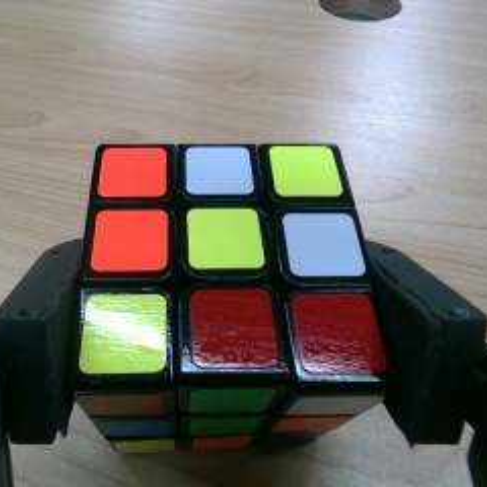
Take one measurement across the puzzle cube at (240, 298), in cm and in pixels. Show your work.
Real span ~ 4.9 cm
Edge pixels: (82, 298), (374, 298)
Span in the image = 374 - 82 = 292 px
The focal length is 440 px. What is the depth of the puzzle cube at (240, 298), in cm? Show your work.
Depth = focal length * real span / span in the image = 440 * 4.9 / 292 = 7.4 cm
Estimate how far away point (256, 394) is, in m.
0.069
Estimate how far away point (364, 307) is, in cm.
7.4
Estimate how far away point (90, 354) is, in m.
0.068
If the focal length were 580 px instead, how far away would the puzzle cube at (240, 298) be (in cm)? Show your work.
Depth = focal length * real span / span in the image = 580 * 4.9 / 292 = 9.7 cm
